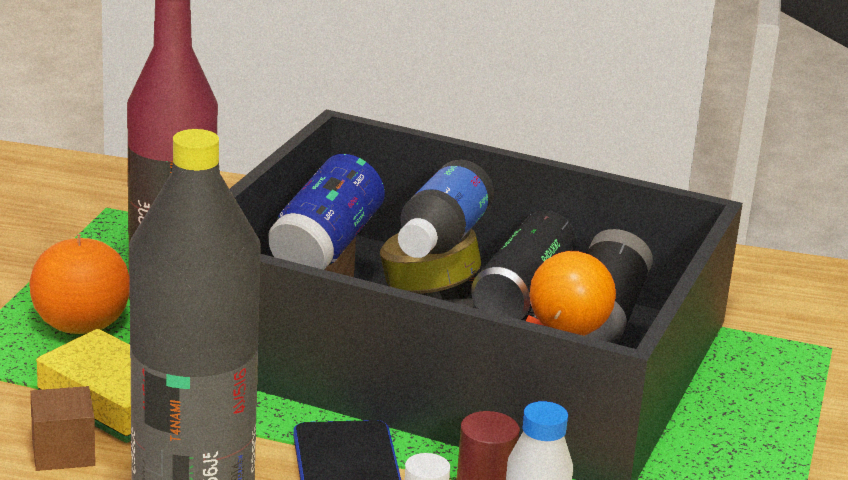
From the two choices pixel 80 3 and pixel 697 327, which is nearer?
pixel 697 327

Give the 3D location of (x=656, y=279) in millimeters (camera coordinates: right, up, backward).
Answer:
(209, -35, -1676)

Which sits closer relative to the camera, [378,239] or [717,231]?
[717,231]

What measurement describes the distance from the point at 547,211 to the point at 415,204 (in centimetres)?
15.9

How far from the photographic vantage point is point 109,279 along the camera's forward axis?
5.109ft

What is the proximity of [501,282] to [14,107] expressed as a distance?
246.6 centimetres

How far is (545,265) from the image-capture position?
147.8cm

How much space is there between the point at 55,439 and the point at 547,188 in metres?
0.515

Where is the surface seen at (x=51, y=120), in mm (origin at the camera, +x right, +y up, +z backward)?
(-757, 243, -3792)

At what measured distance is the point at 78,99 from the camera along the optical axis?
389.4cm

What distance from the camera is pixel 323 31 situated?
8.789 ft

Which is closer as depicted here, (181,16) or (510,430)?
(510,430)

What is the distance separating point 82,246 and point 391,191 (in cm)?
31.6

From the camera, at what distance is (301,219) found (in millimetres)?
1560

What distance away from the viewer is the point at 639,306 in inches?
66.56

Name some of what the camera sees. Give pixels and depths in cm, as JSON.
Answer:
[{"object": "can", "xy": [521, 263], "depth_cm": 157.7}]

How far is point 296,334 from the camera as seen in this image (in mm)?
1490

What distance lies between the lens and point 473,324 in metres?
1.421
